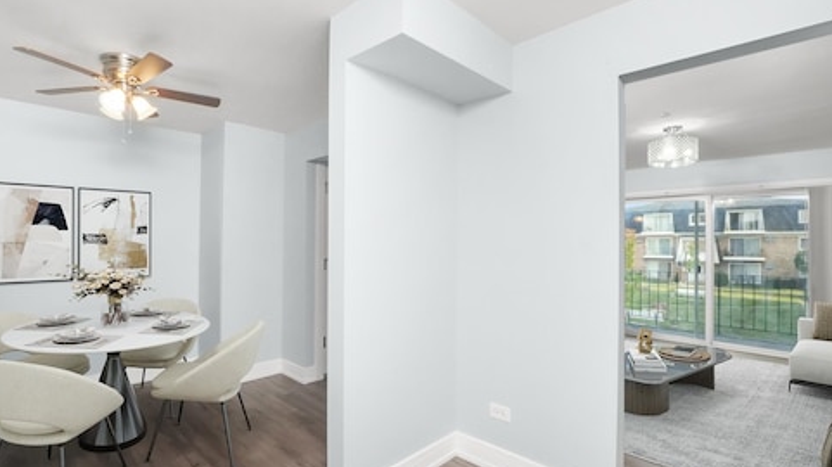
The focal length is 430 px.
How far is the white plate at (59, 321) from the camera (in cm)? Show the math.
Edge pixels: (34, 323), (78, 318)
True size ~ 29.1 cm
Size in the image = sqrt((78 - 34)**2 + (323 - 318)**2) = 44 px
Depth = focal length * true size / size in the image = 430 * 29.1 / 44 = 284.4 cm
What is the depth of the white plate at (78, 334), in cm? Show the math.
Edge pixels: (51, 339), (100, 334)
True size ~ 27.9 cm
Size in the image = sqrt((100 - 51)**2 + (339 - 334)**2) = 49 px
Depth = focal length * true size / size in the image = 430 * 27.9 / 49 = 244.8 cm
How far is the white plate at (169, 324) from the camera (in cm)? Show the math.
Edge pixels: (152, 326), (191, 324)
True size ~ 24.9 cm
Size in the image = sqrt((191 - 152)**2 + (326 - 324)**2) = 39 px
Depth = focal length * true size / size in the image = 430 * 24.9 / 39 = 274.5 cm
